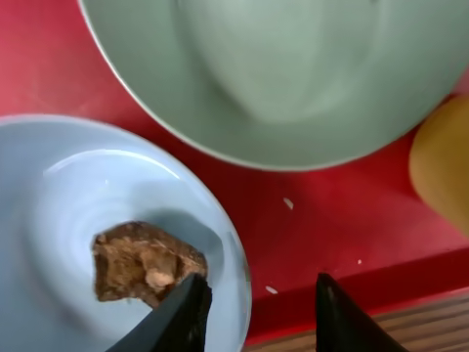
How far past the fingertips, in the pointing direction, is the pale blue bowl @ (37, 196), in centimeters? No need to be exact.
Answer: Estimated 4 cm.
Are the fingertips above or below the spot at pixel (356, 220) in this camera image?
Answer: In the camera image, the fingertips are below the spot at pixel (356, 220).
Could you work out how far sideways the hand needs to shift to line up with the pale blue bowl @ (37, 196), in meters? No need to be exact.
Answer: It comes to 0.09 m to the left.
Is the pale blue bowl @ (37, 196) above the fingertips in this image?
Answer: Yes.
